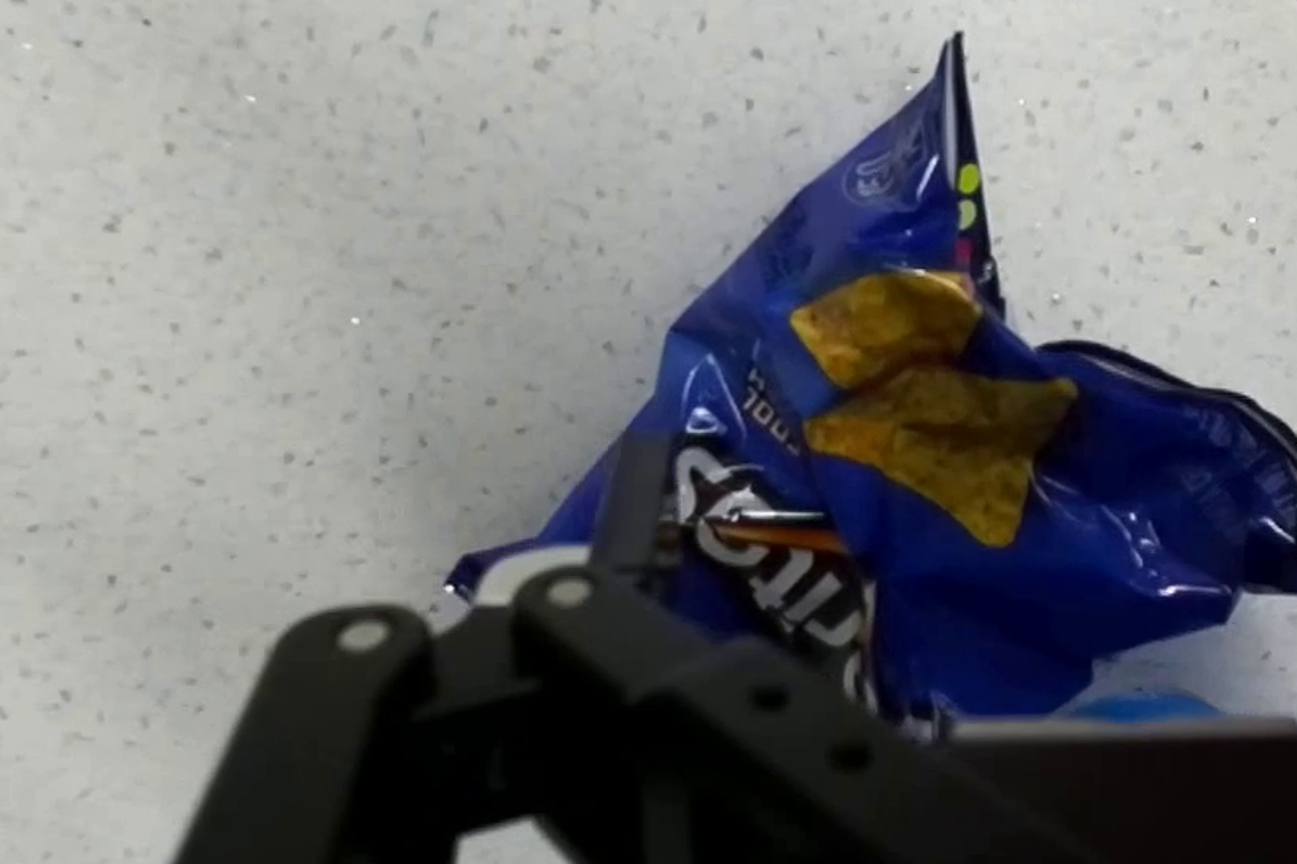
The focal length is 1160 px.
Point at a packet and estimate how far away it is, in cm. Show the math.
Pixel: (976, 508)
Edge pixels: (750, 246), (1097, 657)
Size in pixels = sqrt((1097 - 750)^2 + (657 - 246)^2) = 538 px
Actual size: about 10.2 cm
Depth = focal length * actual size / size in pixels = 1160 * 10.2 / 538 = 22.0 cm
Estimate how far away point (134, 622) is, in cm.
25.7
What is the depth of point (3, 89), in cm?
22.4
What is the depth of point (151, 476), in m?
0.247
